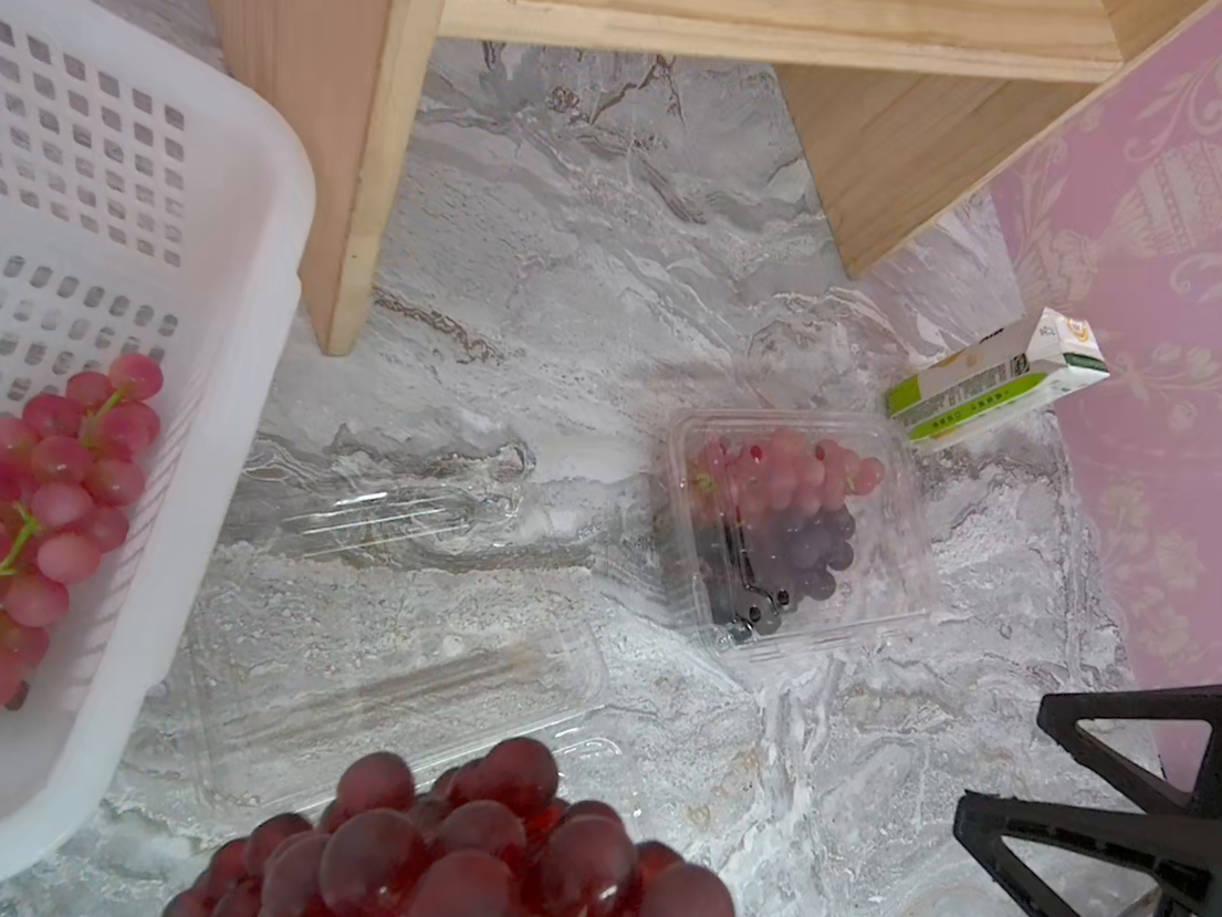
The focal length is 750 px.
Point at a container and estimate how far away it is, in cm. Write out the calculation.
Location: (805, 560)
Endpoints: (780, 411), (818, 650)
Apparent size = √((818 − 780)² + (650 − 411)²) = 242 px
True size ≈ 14.9 cm
Depth = focal length × true size ÷ apparent size = 750 × 14.9 ÷ 242 = 46.2 cm
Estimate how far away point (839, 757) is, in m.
0.48
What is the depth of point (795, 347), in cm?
53.6
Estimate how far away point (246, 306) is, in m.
0.26
